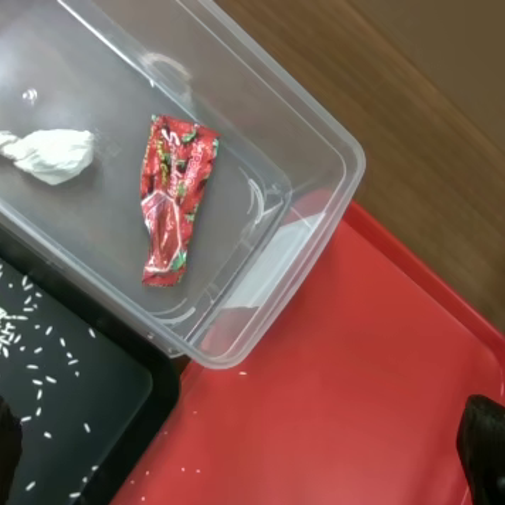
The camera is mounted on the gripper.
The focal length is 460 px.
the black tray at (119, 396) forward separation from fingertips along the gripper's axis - 17 cm
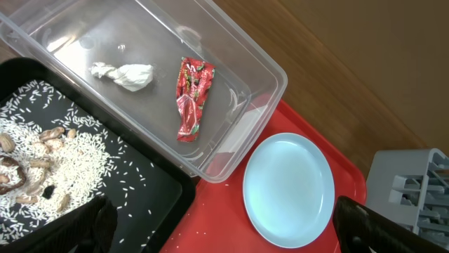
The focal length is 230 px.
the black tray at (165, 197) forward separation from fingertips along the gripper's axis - 17 cm
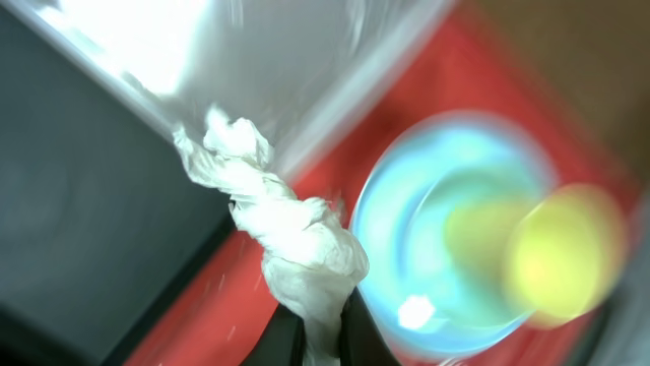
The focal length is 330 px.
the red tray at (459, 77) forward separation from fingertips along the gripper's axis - 21 cm
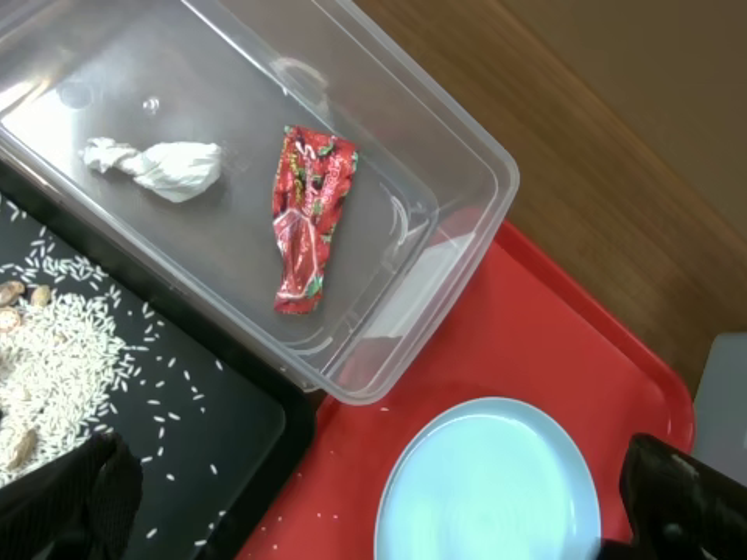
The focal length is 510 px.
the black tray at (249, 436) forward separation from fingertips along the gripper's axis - 17 cm
